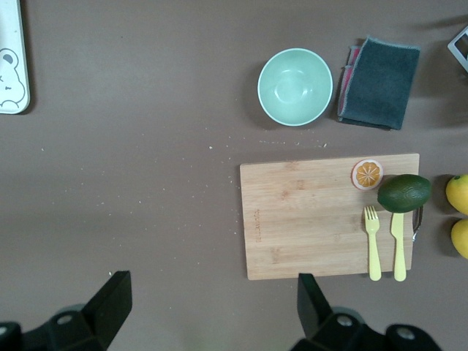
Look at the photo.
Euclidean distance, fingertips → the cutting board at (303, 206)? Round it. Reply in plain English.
I estimate 16 inches.
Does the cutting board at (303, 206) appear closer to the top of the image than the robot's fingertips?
Yes.
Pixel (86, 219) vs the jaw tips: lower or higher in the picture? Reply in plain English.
Pixel (86, 219) is higher in the picture.
